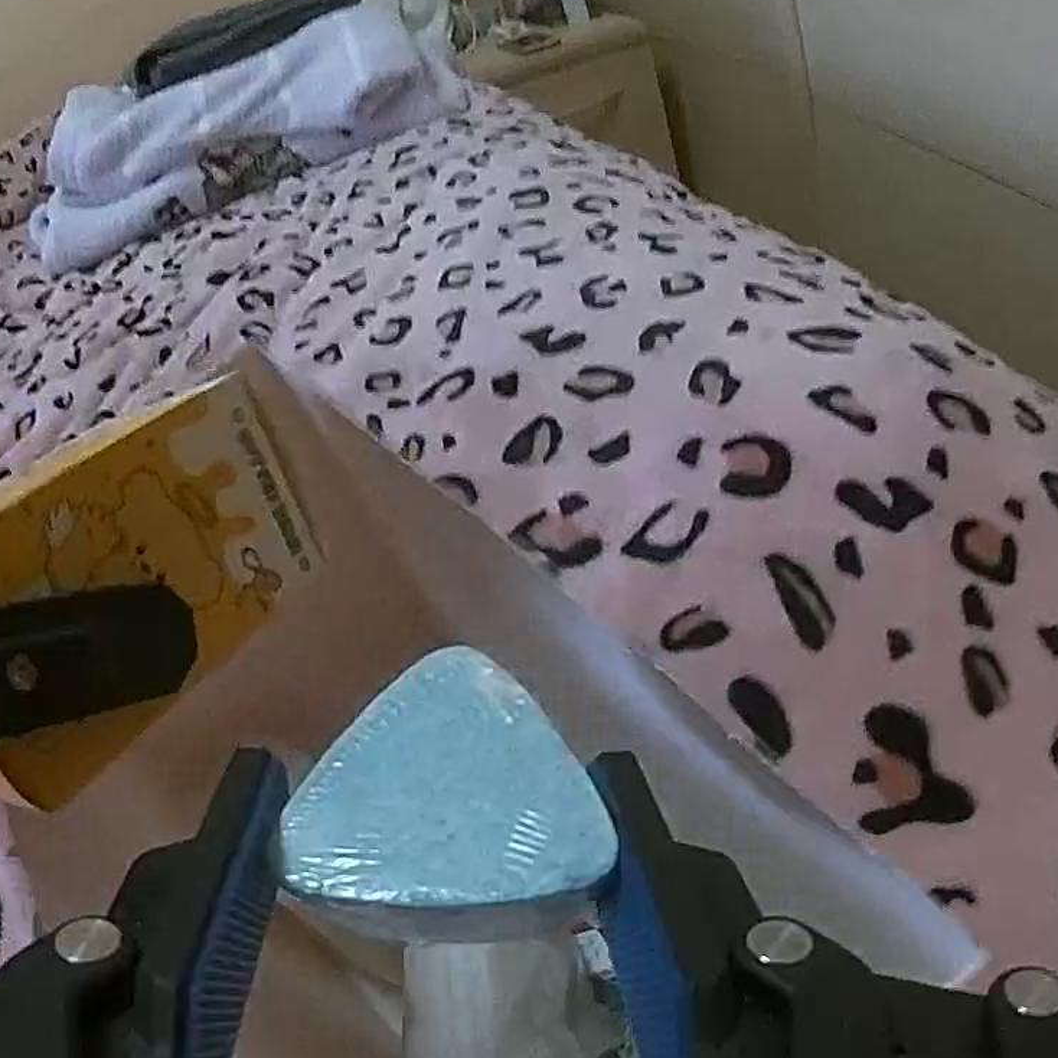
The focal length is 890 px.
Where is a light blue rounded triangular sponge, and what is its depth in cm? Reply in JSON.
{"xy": [450, 818], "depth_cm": 10.5}
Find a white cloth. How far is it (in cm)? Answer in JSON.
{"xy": [346, 82], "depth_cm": 86.0}
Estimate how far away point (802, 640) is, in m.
0.301
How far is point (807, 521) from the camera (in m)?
0.330
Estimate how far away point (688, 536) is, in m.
0.347
